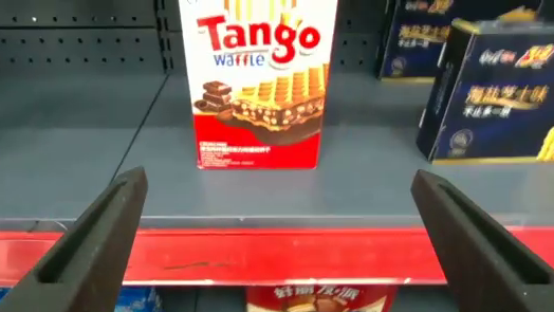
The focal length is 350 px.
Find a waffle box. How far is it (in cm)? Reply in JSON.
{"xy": [259, 85], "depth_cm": 26.5}
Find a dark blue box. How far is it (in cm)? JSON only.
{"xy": [502, 95], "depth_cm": 27.4}
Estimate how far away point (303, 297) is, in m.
0.58
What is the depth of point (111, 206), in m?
0.10
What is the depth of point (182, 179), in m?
0.29
